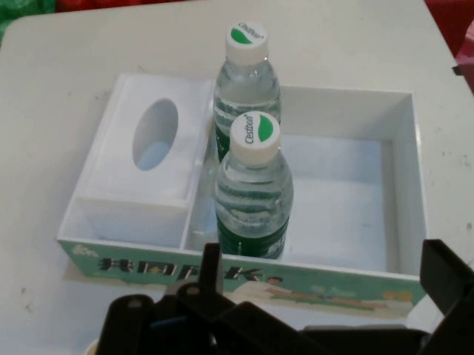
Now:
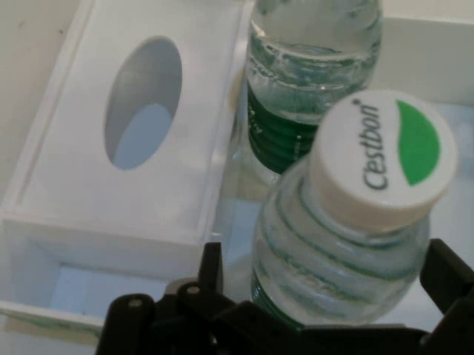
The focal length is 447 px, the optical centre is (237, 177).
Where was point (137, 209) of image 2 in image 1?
[152, 190]
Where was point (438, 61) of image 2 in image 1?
[333, 112]
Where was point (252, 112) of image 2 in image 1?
[218, 138]
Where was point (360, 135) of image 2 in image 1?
[245, 126]
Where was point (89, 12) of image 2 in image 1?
[123, 85]
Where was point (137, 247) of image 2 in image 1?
[151, 213]
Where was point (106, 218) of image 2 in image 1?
[135, 195]
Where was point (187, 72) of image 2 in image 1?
[181, 117]
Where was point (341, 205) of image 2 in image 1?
[240, 153]
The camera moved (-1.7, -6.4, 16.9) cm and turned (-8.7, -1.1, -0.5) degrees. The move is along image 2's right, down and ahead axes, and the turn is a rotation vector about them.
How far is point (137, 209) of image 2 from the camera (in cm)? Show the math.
Same point in image 1: (152, 190)
Lens distortion: small
Corrected for the turn = (152, 190) rotated by (8.7, 1.1, 0.5) degrees = (160, 121)
Parallax in y = 121 − 209 = -88 px
Pixels from centre = 121 − 177 = -56 px
Depth = (focal length × move down − pixels from centre × move ahead) ÷ parallax = (447 × (-6.4) − (-56) × 16.9) ÷ (-88) = (-2860.8 − (-946.4)) ÷ (-88) = -1914.4 ÷ (-88) = 21.8 cm
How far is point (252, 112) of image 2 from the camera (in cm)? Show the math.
Same point in image 1: (218, 138)
Lens distortion: small
Corrected for the turn = (218, 138) rotated by (8.7, 1.1, 0.5) degrees = (227, 68)
Parallax in y = 68 − 112 = -44 px
Pixels from centre = 68 − 177 = -109 px
Depth = (focal length × move down − pixels from centre × move ahead) ÷ parallax = (447 × (-6.4) − (-109) × 16.9) ÷ (-44) = (-2860.8 − (-1842.1)) ÷ (-44) = -1018.7 ÷ (-44) = 23.2 cm
